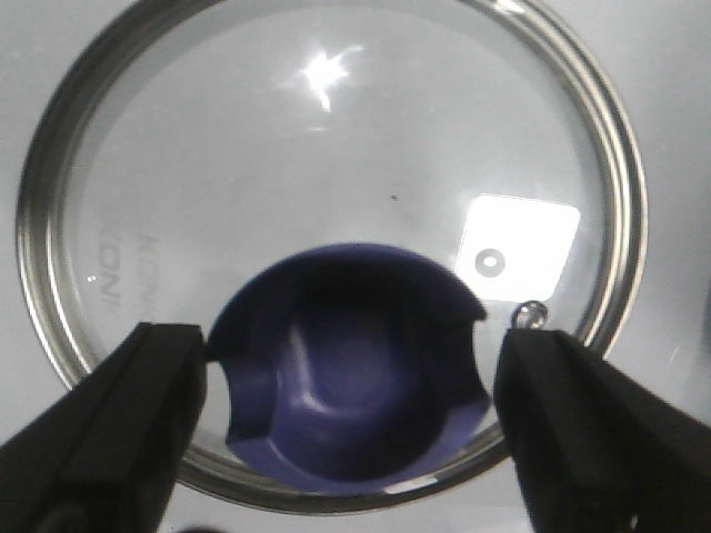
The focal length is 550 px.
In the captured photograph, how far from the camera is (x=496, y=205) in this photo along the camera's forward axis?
0.515ft

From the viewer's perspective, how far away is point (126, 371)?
0.302 ft

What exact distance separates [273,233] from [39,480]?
9.3 cm

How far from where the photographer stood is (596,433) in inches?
3.30

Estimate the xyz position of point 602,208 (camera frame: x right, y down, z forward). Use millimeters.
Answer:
(72, -10, 160)

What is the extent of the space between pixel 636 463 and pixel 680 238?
4.24 inches

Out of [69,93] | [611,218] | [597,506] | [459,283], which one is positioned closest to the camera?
[597,506]

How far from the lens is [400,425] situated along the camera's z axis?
0.401 ft

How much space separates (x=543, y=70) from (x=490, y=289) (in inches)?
2.54

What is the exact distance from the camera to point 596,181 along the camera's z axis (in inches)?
6.14

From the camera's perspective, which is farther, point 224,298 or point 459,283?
point 224,298

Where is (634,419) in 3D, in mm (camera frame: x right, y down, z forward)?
(40, 25, 79)

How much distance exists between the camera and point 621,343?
0.583 feet

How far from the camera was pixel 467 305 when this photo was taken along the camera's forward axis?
0.353ft

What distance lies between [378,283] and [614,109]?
82 mm

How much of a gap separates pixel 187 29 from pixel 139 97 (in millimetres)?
20

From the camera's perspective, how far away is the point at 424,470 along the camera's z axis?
0.12 meters

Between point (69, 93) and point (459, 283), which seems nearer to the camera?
point (459, 283)

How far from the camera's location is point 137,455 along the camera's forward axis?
0.07 metres

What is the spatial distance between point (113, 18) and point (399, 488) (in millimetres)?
166

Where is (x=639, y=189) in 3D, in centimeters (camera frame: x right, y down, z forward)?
(7.8, -1.5, 15.2)

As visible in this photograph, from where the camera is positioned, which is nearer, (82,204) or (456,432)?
(456,432)

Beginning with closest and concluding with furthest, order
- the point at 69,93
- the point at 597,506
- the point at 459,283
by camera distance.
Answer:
1. the point at 597,506
2. the point at 459,283
3. the point at 69,93
